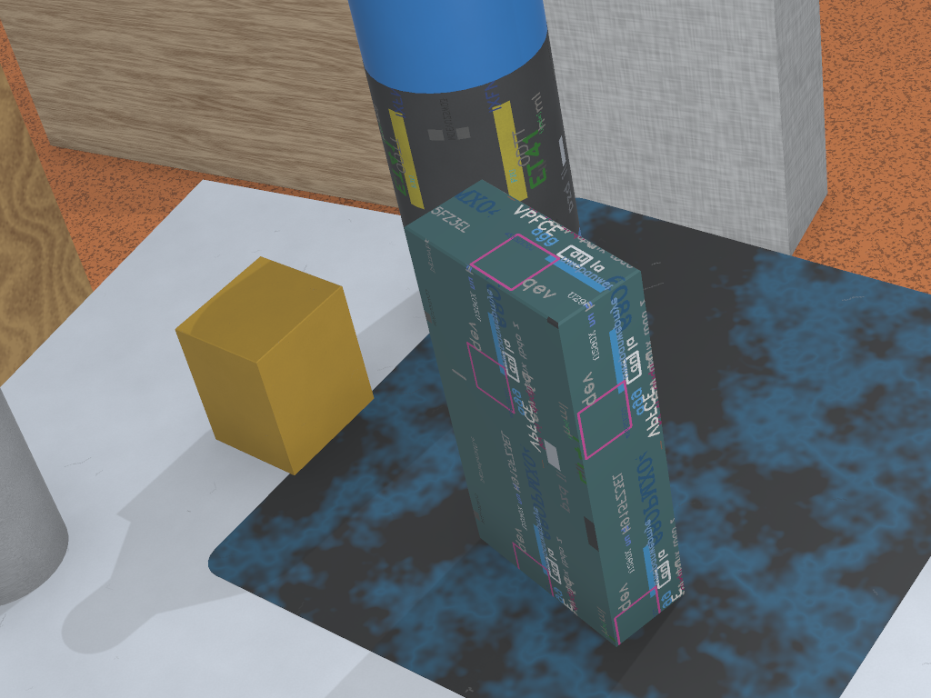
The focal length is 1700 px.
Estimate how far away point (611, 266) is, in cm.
61.2
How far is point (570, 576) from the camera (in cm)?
70.5
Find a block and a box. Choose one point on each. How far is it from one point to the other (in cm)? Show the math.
Block: pixel (276, 363), depth ~ 78.3 cm
Box: pixel (552, 403), depth ~ 63.0 cm
Offset in the image plane ~ 12.0 cm
Depth offset = 78.3 - 63.0 = 15.3 cm
Distance = sqrt(offset in the image plane**2 + depth offset**2) = sqrt(12.0**2 + 15.3**2) = 19.4 cm
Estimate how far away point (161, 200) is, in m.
2.661
